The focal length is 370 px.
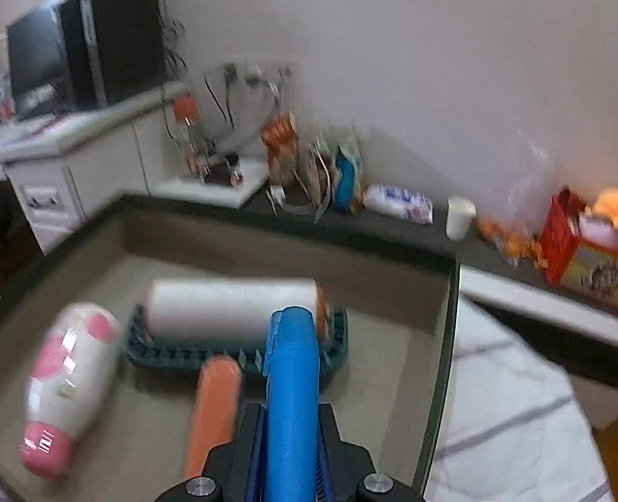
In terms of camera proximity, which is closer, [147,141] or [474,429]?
[474,429]

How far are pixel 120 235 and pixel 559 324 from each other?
33.38 inches

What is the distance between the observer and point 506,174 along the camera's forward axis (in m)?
0.873

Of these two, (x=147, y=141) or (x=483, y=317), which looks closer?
(x=483, y=317)

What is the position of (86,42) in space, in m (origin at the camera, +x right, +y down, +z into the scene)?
(-0.548, -0.580, 0.720)

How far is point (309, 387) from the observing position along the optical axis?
0.331ft

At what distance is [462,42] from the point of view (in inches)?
29.74

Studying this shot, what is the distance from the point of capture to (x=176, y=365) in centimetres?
18.3

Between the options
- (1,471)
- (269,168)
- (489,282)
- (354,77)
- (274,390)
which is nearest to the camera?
(274,390)

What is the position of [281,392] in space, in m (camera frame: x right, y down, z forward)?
(-0.008, 0.040, 0.098)

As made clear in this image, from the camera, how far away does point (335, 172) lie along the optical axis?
936 millimetres

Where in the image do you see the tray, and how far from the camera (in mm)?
(439, 392), 146 mm

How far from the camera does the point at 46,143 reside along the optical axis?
66.7 centimetres

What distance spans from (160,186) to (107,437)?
3.272 feet

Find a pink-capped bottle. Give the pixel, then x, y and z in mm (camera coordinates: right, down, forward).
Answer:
[69, 381], at (-124, 62, 152)

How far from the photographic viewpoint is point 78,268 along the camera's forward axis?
0.254m

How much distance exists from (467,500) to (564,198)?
0.940 meters

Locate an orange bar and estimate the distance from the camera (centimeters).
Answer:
(211, 416), 15.7 centimeters

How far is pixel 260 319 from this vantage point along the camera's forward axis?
0.640 feet

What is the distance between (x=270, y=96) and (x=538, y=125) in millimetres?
737

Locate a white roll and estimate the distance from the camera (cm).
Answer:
[232, 306], 19.7 cm

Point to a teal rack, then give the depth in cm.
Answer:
[334,360], 19.0 cm
